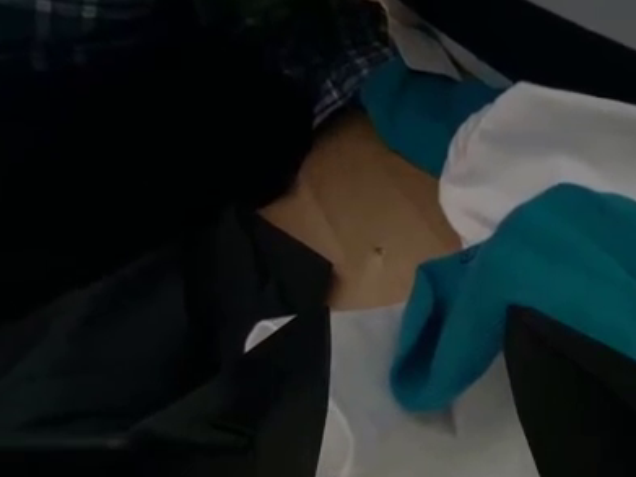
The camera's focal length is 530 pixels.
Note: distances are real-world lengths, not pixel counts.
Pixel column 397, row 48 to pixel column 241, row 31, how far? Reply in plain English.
The real-world distance between pixel column 397, row 48 and pixel column 241, row 31 is approximately 9.6 cm.
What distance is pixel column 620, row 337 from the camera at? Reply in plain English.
The picture puts pixel column 620, row 337 at a depth of 11.7 cm.
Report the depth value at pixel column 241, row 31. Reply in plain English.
As far as I can tell, pixel column 241, row 31 is 32.8 cm from the camera.
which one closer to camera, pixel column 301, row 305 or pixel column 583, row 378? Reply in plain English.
Of pixel column 301, row 305 and pixel column 583, row 378, the lower depth value goes to pixel column 583, row 378.
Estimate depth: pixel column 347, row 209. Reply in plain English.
The picture puts pixel column 347, row 209 at a depth of 28.6 cm.
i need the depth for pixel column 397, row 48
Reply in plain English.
Measured from the camera, pixel column 397, row 48 is 31.8 cm away.
